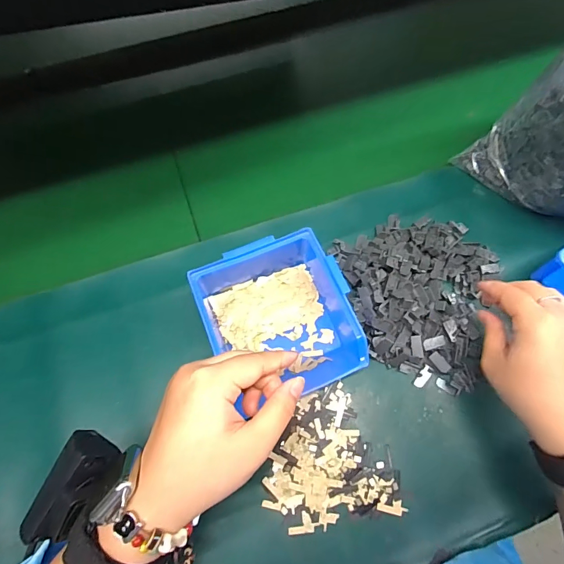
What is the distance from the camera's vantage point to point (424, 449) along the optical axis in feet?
1.140

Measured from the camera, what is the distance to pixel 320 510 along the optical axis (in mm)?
329

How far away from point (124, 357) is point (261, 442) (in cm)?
21.6

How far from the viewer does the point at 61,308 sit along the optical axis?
416 mm

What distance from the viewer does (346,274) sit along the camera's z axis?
398 mm

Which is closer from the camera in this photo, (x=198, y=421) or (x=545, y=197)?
(x=198, y=421)

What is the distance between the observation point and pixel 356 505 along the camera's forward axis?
329 mm

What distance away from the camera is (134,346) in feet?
1.304

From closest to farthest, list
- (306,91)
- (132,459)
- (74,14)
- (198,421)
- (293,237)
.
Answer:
(198,421), (132,459), (293,237), (74,14), (306,91)

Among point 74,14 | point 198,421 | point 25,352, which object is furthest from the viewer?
point 74,14

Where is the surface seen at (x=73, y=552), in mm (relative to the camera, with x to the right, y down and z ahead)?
(-118, 154, 221)

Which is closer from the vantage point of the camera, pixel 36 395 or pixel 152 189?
pixel 36 395

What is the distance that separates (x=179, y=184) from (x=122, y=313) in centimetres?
16.7

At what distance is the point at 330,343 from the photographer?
38.3 cm

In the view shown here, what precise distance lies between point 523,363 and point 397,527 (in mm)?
176

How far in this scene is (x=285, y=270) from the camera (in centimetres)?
40.6

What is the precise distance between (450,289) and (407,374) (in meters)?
0.103

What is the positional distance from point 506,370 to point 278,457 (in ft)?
0.667

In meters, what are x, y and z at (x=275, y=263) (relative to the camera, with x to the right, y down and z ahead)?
(-0.006, -0.018, 0.406)

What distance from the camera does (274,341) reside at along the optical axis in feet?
1.255

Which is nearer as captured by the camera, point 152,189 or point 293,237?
point 293,237

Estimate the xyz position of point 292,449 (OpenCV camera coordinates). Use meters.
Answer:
(0.010, 0.150, 0.344)

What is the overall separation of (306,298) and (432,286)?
0.418 ft
